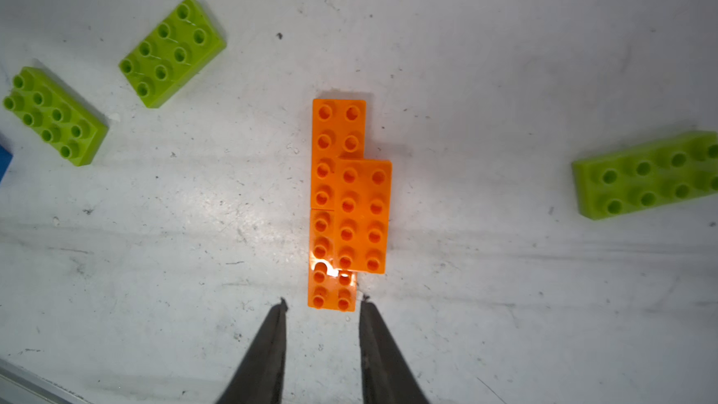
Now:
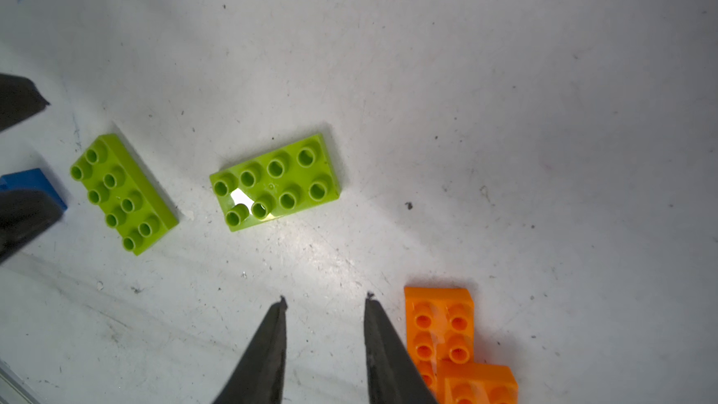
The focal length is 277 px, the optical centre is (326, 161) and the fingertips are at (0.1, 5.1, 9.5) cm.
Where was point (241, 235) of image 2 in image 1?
[161, 117]
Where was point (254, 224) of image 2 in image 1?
[163, 91]
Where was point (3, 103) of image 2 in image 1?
out of view
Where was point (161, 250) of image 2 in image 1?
[100, 161]
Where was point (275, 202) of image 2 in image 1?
[172, 62]
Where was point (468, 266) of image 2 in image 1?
[337, 68]
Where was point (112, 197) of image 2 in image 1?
[45, 118]
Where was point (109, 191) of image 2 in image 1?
[41, 112]
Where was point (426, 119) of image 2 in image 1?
out of view
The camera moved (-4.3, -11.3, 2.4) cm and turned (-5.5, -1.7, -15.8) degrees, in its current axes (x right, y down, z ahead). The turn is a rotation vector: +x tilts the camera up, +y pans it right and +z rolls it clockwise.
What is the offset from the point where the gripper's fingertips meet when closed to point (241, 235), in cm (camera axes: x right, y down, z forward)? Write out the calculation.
In image 1: (161, 117)
Lens distortion: small
With the camera's turn undone = (161, 117) rotated by (5.5, 1.7, 15.8) degrees = (189, 47)
Shift in y = 47 − 235 = -188 px
Pixels from centre = 47 − 161 = -114 px
Depth = (focal length × move down − pixels from centre × move ahead) ÷ shift = (277 × (-11.3) − (-114) × 2.4) ÷ (-188) = (-3130.1 − (-273.6)) ÷ (-188) = -2856.5 ÷ (-188) = 15.2 cm
Right of the camera ≈ -4.7 cm
Down from the camera ≈ 3.8 cm
Offset = (right, down, depth) − fingertips = (-4.7, 3.8, 15.2) − (0.1, 5.1, 9.5) = (-4.8, -1.3, 5.7) cm
If I closed now, would that point be between the fingertips? no
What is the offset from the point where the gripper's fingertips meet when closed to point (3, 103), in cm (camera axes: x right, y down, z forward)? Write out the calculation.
In image 1: out of view, so can't triangulate
Estimated depth ≈ 11.3 cm
Right of the camera ≈ -13.2 cm
Down from the camera ≈ -2.2 cm
Offset = (right, down, depth) − fingertips = (-13.2, -2.2, 11.3) − (0.1, 5.1, 9.5) = (-13.3, -7.3, 1.8) cm
If I closed now, would that point be between the fingertips? no
